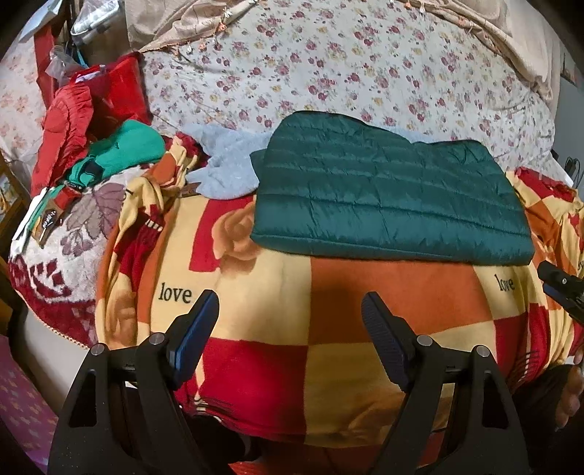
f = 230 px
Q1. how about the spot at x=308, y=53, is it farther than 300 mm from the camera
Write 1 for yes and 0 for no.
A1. 1

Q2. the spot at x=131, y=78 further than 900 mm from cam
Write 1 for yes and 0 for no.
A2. 0

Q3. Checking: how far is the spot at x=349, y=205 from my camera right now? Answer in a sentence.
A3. It's about 234 mm away.

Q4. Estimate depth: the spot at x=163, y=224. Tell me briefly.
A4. Maybe 317 mm.

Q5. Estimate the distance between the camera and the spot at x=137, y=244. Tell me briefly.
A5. Roughly 288 mm from the viewpoint.

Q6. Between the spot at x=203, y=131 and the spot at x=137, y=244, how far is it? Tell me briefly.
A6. approx 299 mm

